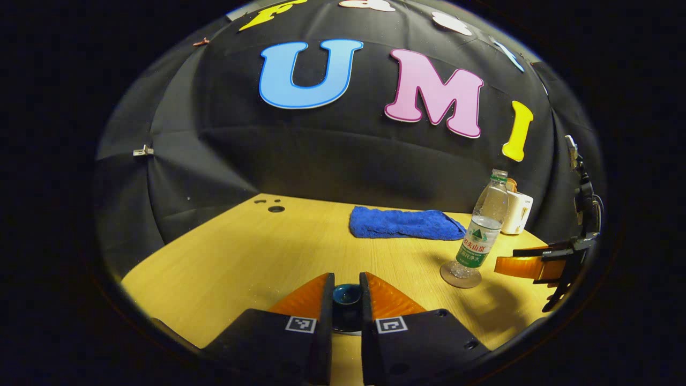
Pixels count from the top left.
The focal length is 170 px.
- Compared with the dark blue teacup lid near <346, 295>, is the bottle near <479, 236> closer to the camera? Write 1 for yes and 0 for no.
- 0
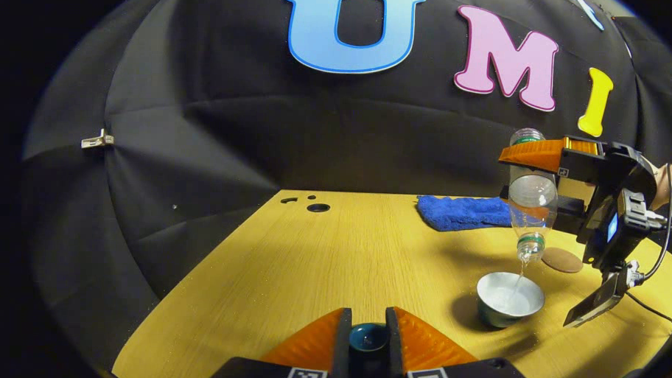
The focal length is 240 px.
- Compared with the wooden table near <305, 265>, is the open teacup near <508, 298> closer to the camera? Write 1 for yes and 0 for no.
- 1
